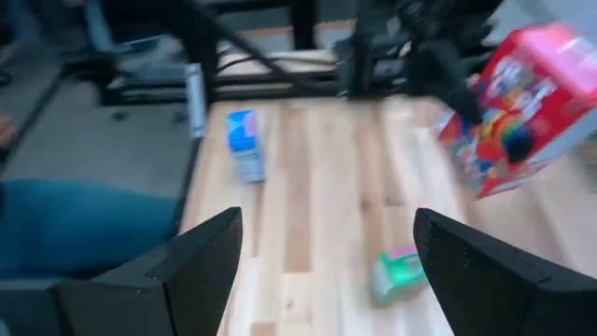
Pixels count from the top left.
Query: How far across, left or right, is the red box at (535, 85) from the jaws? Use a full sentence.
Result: I need to move sideways to line up with the red box, and the move is 14.1 cm right.
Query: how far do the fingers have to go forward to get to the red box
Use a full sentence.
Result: Moving straight along its axis, the tool tip reaches the level of the red box after 10.6 cm.
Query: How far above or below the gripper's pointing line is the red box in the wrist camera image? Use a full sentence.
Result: In the eye-in-hand camera, the up/down gap between the gripper's aim and the red box is 3.9 cm up.
